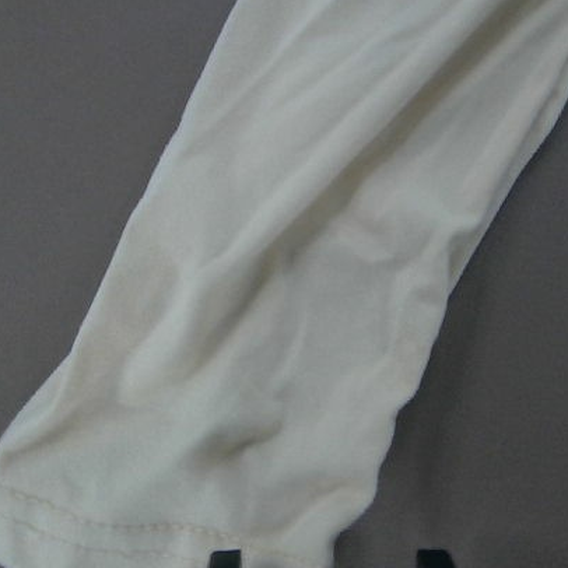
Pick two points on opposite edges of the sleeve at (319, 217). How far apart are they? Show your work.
Real span ~ 8.6 cm
Endpoints: (171, 139), (452, 287)
Span in the image = sqrt((452 - 171)**2 + (287 - 139)**2) = 318 px
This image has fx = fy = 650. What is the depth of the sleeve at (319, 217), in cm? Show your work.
Depth = focal length * real span / span in the image = 650 * 8.6 / 318 = 17.6 cm
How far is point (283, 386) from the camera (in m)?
0.17
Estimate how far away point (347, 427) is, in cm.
16.5
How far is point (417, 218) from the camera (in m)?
0.17
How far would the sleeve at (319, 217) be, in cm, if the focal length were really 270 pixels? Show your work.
Depth = focal length * real span / span in the image = 270 * 8.6 / 318 = 7.3 cm
